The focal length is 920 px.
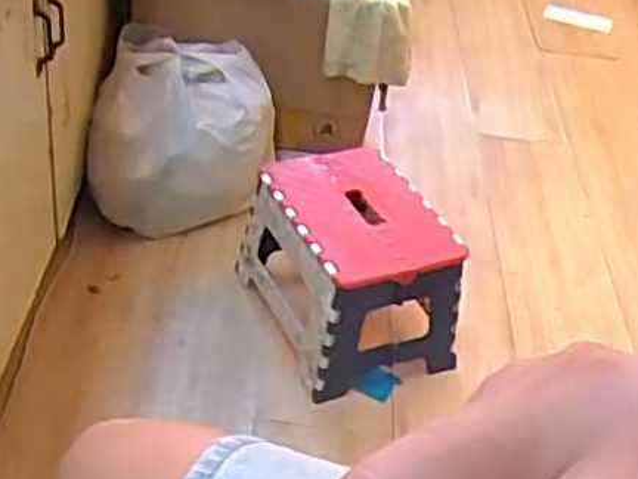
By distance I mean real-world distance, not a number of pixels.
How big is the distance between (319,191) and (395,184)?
0.12m

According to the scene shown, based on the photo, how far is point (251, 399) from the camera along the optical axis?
49.94 inches

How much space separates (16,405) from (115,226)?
1.273ft

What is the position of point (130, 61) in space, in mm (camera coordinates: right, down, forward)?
(-311, -294, 1495)

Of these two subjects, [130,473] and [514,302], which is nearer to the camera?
[130,473]

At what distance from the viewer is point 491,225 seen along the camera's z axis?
1.63 meters

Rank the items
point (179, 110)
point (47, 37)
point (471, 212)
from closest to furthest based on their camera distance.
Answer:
point (47, 37)
point (179, 110)
point (471, 212)

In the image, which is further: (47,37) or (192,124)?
(192,124)

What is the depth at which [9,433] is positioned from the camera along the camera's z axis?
3.840 ft

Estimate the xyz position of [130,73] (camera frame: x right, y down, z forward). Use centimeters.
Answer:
(-30.6, -27.0, 147.2)

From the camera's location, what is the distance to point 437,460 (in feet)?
0.61

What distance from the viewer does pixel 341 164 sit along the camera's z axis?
4.522 ft

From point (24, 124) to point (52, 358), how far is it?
0.34 metres

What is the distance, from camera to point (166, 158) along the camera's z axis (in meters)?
1.43

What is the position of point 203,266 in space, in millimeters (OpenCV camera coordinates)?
(-190, 45, 1490)

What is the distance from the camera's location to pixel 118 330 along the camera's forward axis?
1.37 meters

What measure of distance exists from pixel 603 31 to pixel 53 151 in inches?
61.56

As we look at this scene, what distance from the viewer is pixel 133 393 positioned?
1.26 meters

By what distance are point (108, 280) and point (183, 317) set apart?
0.14 metres

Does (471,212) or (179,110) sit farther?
(471,212)

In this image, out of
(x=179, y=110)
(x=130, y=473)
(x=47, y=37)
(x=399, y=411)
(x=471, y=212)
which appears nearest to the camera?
(x=130, y=473)

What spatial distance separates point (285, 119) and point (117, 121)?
1.268 feet

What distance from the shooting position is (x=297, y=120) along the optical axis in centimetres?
173.8
